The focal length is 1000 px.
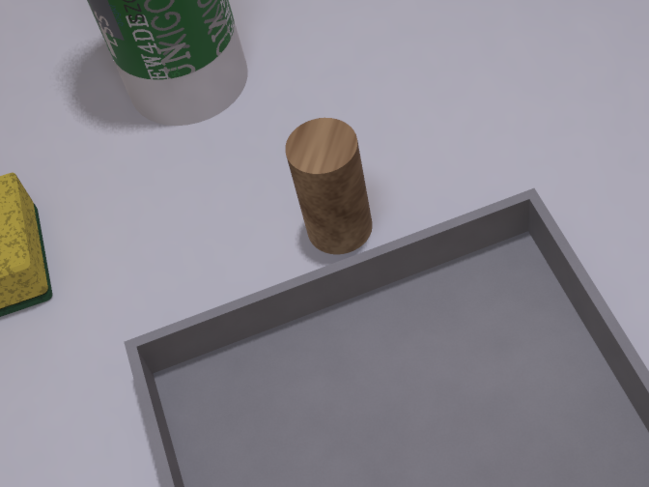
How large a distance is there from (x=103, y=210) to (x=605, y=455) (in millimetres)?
309

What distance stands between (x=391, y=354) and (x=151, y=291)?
0.455 ft

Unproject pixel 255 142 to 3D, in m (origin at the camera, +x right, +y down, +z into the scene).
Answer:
(-0.041, -0.060, 0.594)

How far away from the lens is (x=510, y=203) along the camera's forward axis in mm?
504

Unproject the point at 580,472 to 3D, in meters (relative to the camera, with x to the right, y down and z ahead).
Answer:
(0.116, 0.103, 0.448)

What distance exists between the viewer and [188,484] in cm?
47.3

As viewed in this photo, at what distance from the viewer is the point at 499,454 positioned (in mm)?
459

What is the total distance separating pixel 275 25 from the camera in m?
0.65

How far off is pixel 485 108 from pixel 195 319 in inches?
8.51

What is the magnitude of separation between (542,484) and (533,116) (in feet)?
0.73

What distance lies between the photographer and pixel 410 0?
0.65 meters

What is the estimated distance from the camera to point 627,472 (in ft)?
1.46

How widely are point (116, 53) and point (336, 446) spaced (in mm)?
261

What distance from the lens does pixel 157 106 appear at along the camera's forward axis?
1.966 feet

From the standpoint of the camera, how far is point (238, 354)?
509 millimetres

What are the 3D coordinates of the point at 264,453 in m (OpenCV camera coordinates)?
(-0.029, 0.100, 0.476)

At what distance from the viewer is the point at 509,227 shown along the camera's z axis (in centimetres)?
51.8
